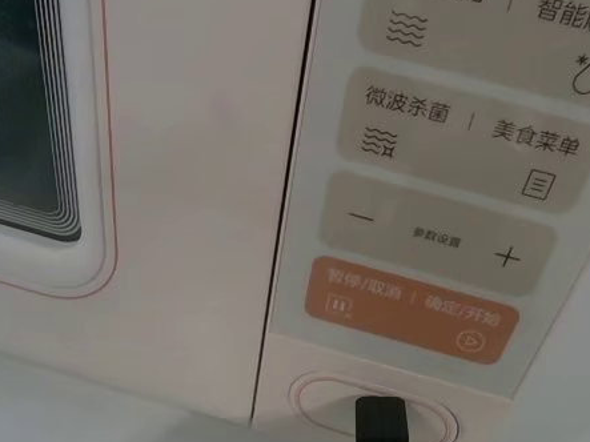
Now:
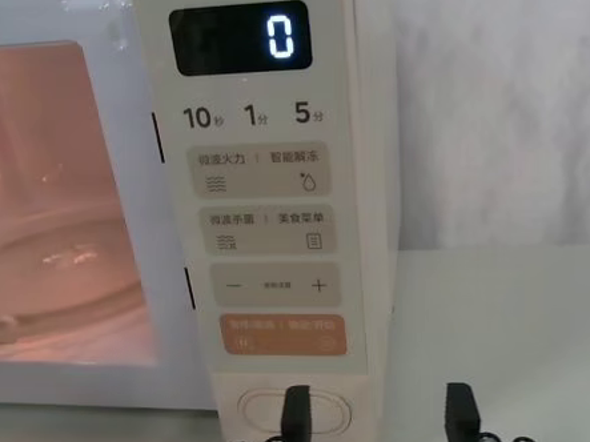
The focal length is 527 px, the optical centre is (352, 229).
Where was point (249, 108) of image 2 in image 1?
out of view
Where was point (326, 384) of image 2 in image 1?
[442, 393]
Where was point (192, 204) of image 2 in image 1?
[345, 55]
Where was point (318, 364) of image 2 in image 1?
[444, 365]
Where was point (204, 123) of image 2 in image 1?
out of view
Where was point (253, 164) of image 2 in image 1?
[498, 10]
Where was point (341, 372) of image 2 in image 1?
[473, 384]
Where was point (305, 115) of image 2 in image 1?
out of view
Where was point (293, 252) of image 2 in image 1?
[492, 192]
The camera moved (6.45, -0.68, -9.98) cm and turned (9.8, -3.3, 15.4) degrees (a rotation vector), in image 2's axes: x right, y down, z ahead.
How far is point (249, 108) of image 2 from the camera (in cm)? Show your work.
Match in image 1: out of view, so can't triangulate
Depth: about 20.1 cm
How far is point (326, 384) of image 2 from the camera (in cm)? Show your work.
Match in image 1: (442, 393)
Lens distortion: small
Without the rotation = (442, 393) rotated by (-9.8, 3.3, -15.4) degrees = (537, 463)
Parallax in x = 537 - 326 = 211 px
Pixels from centre = 537 - 352 = 185 px
Depth = (focal length * move right - pixels from centre * move ahead) / parallax = (527 * 6.45 - 185 * (-9.98)) / 211 = (3399.15 - (-1846.3)) / 211 = 5245.45 / 211 = 24.9 cm
